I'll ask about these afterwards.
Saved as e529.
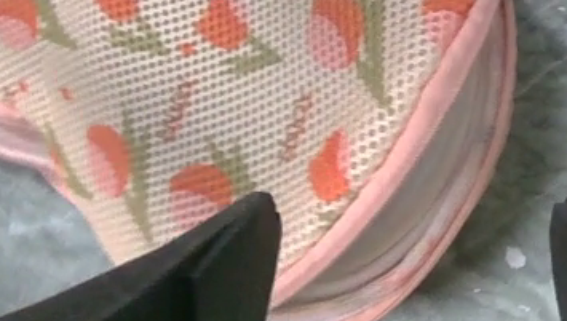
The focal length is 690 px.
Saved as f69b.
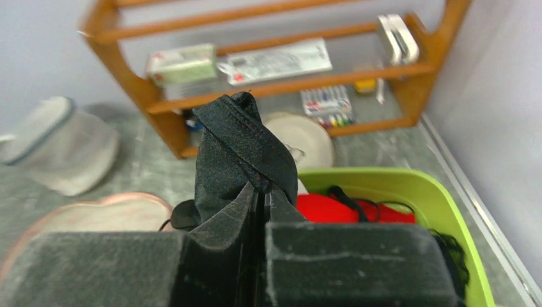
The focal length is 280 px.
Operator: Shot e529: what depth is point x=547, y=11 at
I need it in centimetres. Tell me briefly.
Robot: Close to 22.6 cm.
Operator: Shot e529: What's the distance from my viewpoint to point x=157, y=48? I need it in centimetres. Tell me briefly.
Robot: About 26.0 cm.
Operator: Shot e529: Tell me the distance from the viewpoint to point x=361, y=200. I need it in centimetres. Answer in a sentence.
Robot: The camera is 18.9 cm from point x=361, y=200.
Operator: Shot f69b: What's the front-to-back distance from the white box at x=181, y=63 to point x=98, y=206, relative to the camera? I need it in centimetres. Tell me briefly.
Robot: Roughly 8.0 cm.
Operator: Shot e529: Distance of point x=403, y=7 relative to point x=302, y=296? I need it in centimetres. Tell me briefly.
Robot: About 9.2 cm apart.
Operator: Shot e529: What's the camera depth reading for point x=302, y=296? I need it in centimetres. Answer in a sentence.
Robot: Its depth is about 21.7 cm.
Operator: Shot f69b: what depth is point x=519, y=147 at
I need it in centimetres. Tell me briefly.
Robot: 40.1 cm from the camera.
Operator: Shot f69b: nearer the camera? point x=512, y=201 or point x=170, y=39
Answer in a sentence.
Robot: Point x=512, y=201 is closer to the camera.
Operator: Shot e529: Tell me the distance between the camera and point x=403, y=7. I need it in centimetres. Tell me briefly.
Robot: 19.6 cm from the camera.
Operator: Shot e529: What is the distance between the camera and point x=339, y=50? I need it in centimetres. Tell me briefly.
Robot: 21.1 cm from the camera.
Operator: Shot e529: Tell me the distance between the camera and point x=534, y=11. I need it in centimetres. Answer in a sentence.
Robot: I'd say 22.9 cm.
